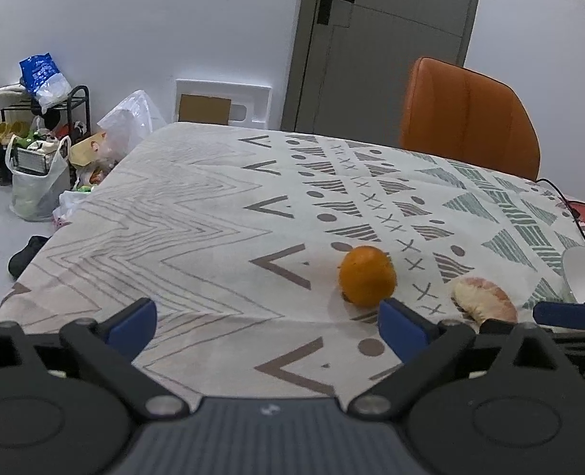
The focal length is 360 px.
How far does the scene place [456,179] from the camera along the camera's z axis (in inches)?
18.39

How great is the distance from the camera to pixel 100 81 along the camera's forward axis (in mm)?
1439

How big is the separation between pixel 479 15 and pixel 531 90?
57.9 centimetres

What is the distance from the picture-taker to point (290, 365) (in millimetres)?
194

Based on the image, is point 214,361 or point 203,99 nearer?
point 214,361

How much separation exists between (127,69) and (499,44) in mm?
1766

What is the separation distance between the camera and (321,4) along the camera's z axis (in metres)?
1.352

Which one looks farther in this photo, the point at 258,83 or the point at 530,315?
the point at 258,83

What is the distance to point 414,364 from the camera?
76 millimetres

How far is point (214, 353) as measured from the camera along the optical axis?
0.620ft

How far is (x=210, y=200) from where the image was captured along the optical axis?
12.58 inches

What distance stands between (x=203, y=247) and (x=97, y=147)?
1503mm

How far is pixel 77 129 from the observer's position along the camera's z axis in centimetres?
146.6

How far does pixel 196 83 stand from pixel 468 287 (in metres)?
1.553

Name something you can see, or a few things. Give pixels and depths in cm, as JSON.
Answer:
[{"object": "shoe rack", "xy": [34, 128], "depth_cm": 133.7}, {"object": "desk", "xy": [187, 223], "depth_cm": 28.0}]

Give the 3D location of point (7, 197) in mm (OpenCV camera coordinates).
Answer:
(-1453, -185, 1375)

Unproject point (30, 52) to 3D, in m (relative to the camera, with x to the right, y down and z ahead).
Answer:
(-1.341, -0.942, 1.269)

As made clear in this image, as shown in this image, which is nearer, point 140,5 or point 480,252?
point 480,252
